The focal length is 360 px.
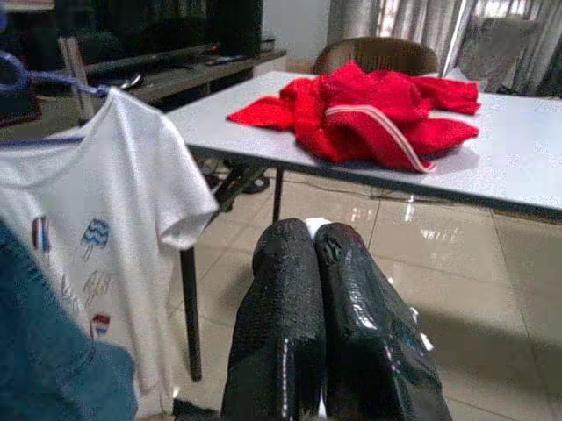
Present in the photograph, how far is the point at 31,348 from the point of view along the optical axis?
30.2 cm

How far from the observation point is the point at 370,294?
0.066 metres

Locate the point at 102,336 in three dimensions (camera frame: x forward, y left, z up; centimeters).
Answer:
(60.8, 30.7, -21.0)

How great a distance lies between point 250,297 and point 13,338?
1.051 ft

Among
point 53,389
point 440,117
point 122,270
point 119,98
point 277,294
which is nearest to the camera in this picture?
point 277,294

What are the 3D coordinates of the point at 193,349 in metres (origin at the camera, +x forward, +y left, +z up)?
(0.885, 0.224, -0.338)

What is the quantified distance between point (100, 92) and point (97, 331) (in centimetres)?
39.1

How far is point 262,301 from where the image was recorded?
0.215 ft

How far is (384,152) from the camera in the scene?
458 millimetres

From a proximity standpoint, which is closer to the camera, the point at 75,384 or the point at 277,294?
the point at 277,294

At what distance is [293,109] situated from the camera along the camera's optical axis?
0.663m

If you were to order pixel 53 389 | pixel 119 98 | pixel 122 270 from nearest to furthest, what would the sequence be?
pixel 53 389 < pixel 119 98 < pixel 122 270

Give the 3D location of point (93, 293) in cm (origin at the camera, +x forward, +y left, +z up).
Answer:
(56.2, 29.8, -12.8)

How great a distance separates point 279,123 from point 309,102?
0.062 meters

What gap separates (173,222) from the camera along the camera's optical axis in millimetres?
539

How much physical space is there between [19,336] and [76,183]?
234 millimetres

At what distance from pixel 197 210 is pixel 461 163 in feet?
1.300

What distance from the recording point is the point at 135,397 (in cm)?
45.1

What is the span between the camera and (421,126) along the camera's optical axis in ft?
1.729

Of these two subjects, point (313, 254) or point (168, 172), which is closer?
point (313, 254)

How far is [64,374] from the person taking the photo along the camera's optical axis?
0.330 m

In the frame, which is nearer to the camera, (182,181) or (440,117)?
(182,181)

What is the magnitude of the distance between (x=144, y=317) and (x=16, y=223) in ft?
0.807
